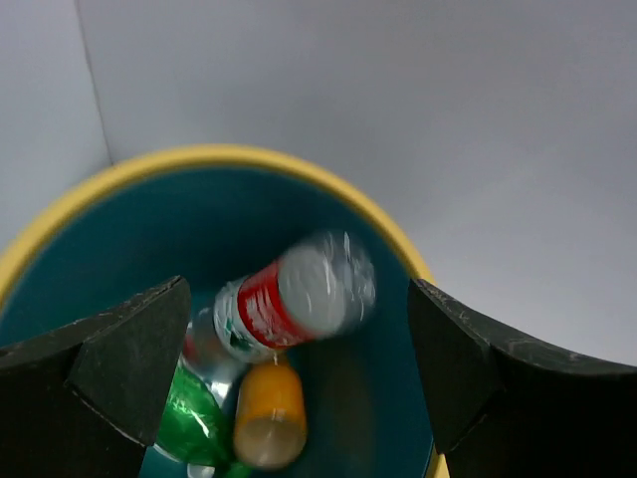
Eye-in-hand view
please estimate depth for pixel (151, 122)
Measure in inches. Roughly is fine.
17

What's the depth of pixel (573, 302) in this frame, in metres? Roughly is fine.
0.40

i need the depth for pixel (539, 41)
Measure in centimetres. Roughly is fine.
22

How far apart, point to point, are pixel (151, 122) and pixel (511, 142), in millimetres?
350

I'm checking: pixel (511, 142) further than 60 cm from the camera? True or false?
False.

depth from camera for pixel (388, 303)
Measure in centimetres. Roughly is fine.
27

